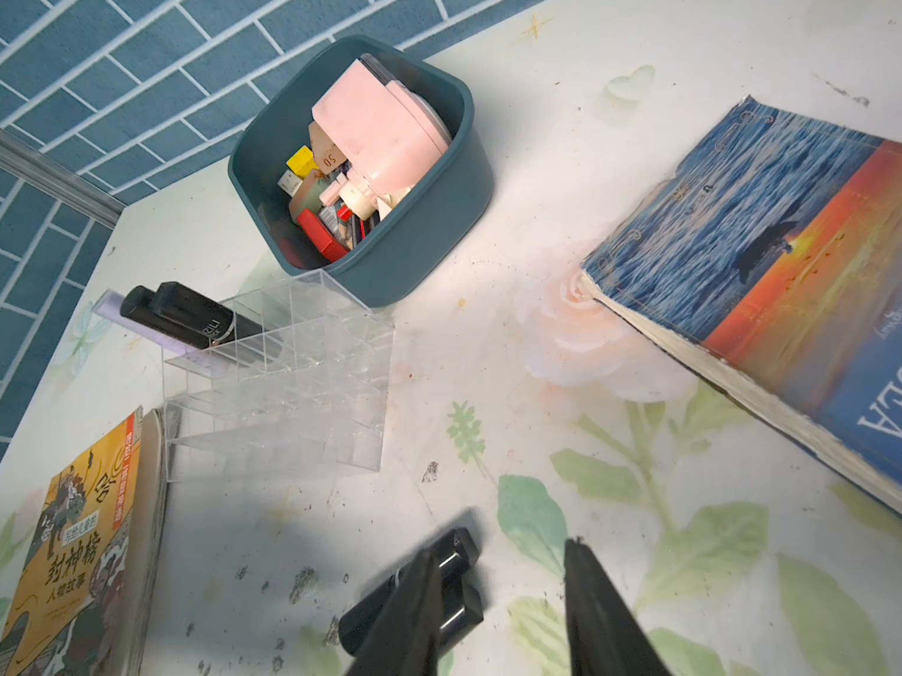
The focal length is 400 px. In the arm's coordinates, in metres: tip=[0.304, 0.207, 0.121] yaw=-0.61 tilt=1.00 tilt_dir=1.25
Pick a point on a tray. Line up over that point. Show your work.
Tray: pixel (411, 242)
Going straight down, the gripper lands at: (592, 560)
Gap right in the picture ≈ -0.092 m
Gap up in the picture ≈ 0.172 m
Picture right, in the arm's axes = (cos(yaw), sin(yaw)) = (cos(-0.61), sin(-0.61)) = (0.820, -0.573)
Picture up, in the arm's axes = (-sin(yaw), cos(yaw)) = (0.573, 0.820)
Move = gap right * picture right + gap up * picture up = -0.092 * (0.820, -0.573) + 0.172 * (0.573, 0.820) = (0.023, 0.194) m
New position = tip + move = (0.304, 0.207) + (0.023, 0.194) = (0.327, 0.401) m
Length of the move = sqrt(0.023^2 + 0.194^2) = 0.195 m
Lined up before the move (within 0.02 m)? 0.195 >= 0.02, so no
